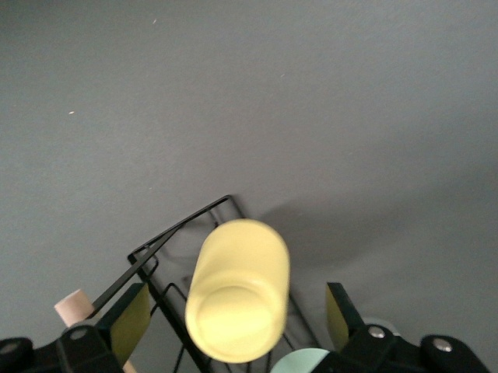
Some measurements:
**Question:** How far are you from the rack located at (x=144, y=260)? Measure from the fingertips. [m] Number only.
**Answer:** 0.195

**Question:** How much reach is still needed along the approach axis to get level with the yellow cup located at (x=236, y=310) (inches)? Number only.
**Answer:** 0.6

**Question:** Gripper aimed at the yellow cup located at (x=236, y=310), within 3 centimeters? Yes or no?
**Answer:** yes

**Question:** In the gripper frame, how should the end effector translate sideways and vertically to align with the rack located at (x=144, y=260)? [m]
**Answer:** 0.104 left / 0.039 down

